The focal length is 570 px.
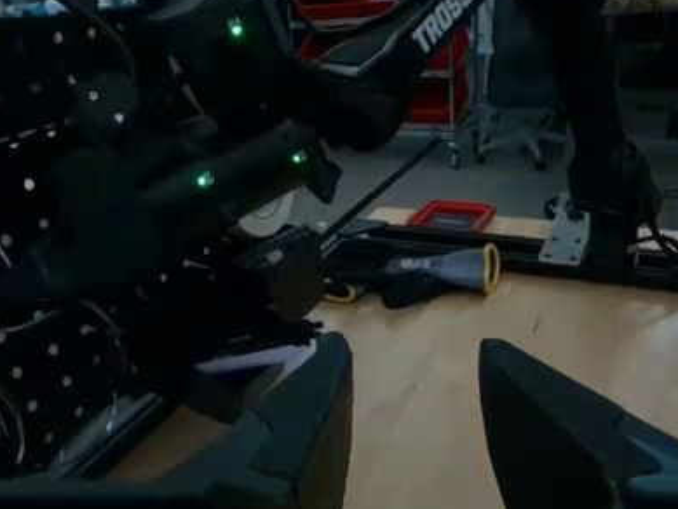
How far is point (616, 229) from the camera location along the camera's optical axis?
2.190 ft

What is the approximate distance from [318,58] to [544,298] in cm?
41.6

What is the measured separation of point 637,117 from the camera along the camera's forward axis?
9.709 ft

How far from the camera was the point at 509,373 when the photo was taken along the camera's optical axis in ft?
0.281

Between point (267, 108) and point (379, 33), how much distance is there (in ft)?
0.350

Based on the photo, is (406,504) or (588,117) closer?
(406,504)

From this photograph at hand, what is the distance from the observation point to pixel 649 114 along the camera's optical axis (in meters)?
2.923

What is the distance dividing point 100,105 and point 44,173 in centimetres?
13.6

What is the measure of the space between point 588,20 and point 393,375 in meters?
0.379

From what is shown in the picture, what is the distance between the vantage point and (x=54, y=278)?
333mm

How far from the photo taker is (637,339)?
1.871ft

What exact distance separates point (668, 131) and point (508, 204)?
2.803ft

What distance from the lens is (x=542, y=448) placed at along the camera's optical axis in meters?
0.074

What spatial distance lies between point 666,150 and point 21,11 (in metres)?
3.030

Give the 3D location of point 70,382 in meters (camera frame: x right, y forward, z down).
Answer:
(-0.223, 0.474, 0.107)

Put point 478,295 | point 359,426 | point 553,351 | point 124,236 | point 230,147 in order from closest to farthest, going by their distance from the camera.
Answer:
point 124,236 < point 230,147 < point 359,426 < point 553,351 < point 478,295

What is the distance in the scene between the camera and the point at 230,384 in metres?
0.433

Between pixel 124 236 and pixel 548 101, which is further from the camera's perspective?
pixel 548 101

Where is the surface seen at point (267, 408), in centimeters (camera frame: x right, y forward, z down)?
(-0.9, 7.4, 2.0)

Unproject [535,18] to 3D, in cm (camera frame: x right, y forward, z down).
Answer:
(17.8, 50.4, -21.3)

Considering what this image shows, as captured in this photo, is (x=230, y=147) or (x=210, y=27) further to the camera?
(x=230, y=147)

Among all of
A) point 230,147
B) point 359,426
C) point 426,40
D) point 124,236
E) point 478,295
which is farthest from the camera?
point 478,295

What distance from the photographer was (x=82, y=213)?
0.277 m
